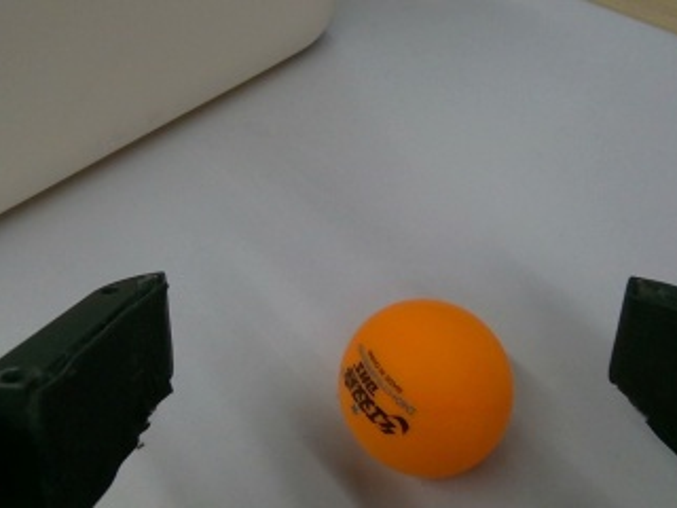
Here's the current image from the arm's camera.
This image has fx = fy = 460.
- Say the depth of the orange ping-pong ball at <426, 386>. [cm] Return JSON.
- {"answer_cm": 9}
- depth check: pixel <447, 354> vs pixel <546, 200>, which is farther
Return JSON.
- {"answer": "pixel <546, 200>"}
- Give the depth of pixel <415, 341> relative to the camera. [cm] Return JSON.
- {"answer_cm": 10}
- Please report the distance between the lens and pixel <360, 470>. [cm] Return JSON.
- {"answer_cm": 12}
